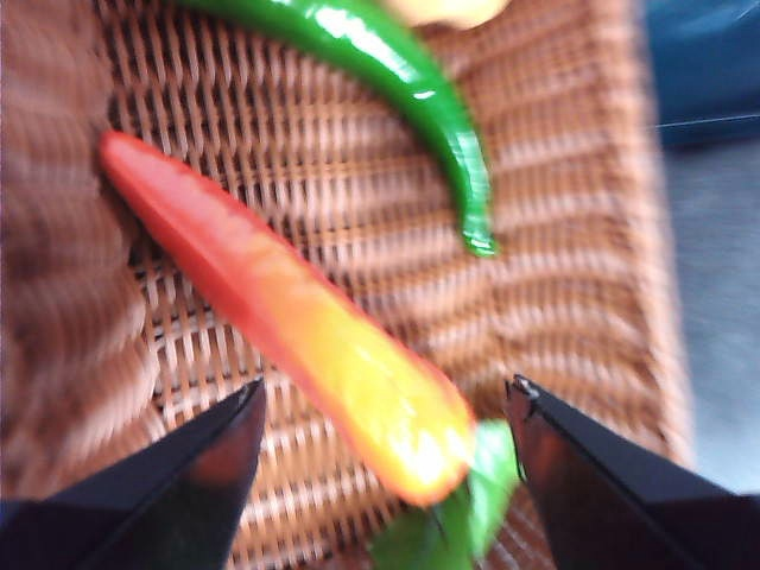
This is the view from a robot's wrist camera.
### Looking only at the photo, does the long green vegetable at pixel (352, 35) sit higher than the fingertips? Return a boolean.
True.

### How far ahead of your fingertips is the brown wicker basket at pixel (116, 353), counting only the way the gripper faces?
Around 2.4 cm to go.

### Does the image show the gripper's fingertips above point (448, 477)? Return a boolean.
True.

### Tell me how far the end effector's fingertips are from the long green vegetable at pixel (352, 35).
Approximately 10.9 cm.

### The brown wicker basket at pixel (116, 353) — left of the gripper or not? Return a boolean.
true

